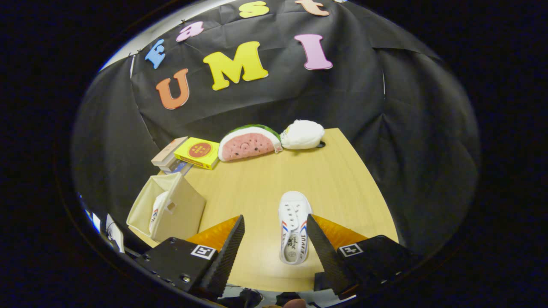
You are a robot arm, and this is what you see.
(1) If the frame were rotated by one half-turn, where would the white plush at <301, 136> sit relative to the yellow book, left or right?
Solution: Left.
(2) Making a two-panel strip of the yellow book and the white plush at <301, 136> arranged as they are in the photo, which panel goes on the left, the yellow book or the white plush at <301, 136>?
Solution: The yellow book.
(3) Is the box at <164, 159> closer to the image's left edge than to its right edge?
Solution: Yes.
